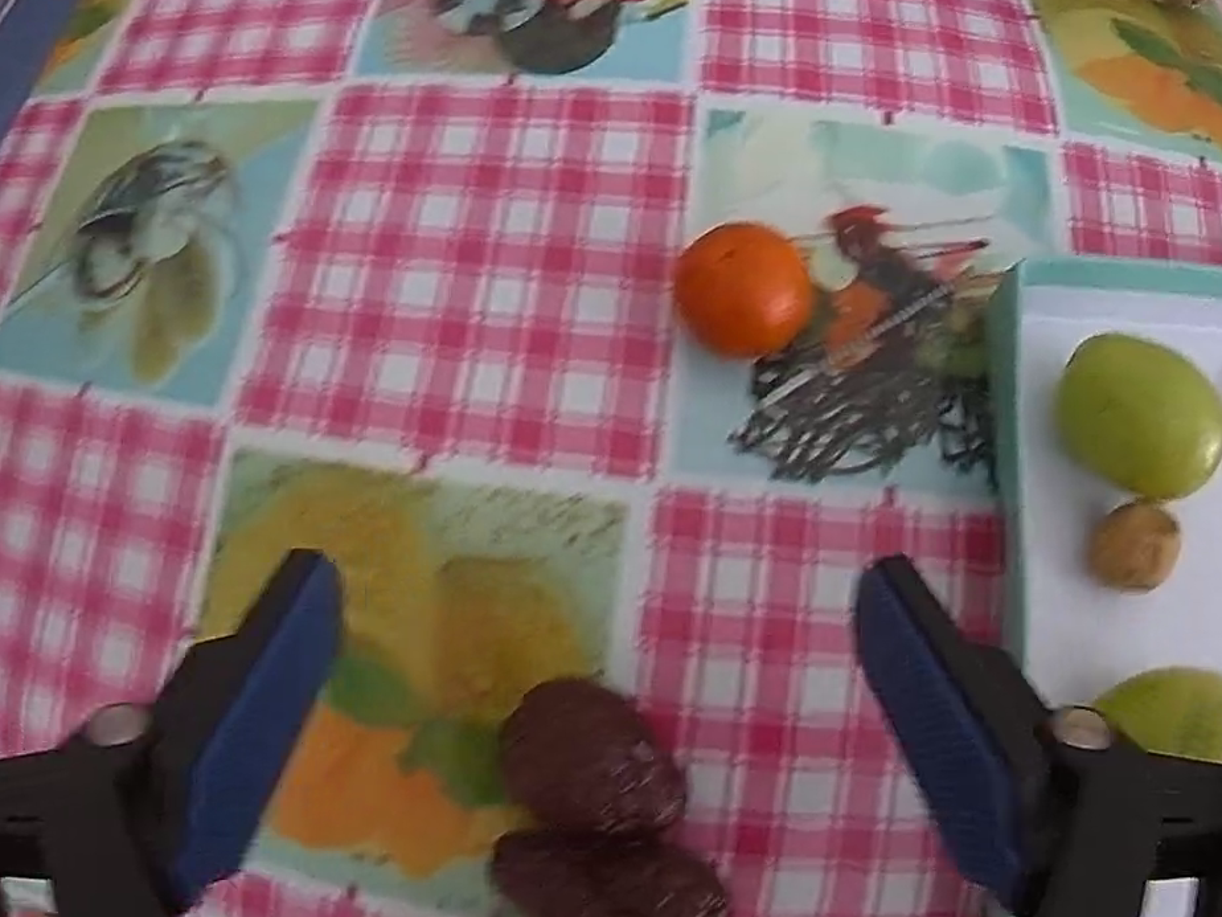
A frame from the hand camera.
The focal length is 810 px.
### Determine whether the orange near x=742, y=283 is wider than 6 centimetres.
Nope.

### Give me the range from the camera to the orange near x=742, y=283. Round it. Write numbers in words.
Twenty centimetres.

